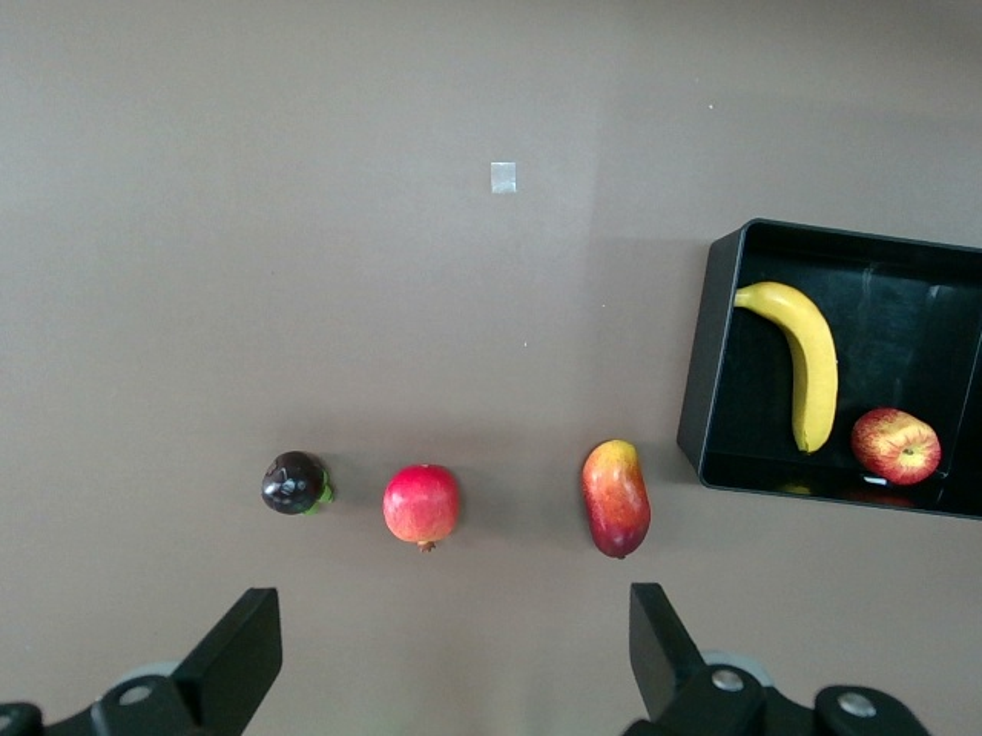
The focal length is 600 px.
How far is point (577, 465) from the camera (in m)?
0.633
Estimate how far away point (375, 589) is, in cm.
65.3
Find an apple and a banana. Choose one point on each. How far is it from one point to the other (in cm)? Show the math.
Apple: at (895, 445), depth ≈ 57.6 cm
Banana: at (778, 302), depth ≈ 57.4 cm
Difference in the image plane ≈ 18.1 cm
Depth difference = 57.6 - 57.4 = 0.2 cm
Straight-line distance = sqrt(difference in the image plane^2 + depth difference^2) = sqrt(18.1^2 + 0.2^2) = 18.1 cm
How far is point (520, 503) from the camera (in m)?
0.639
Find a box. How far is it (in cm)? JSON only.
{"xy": [898, 299], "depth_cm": 61.1}
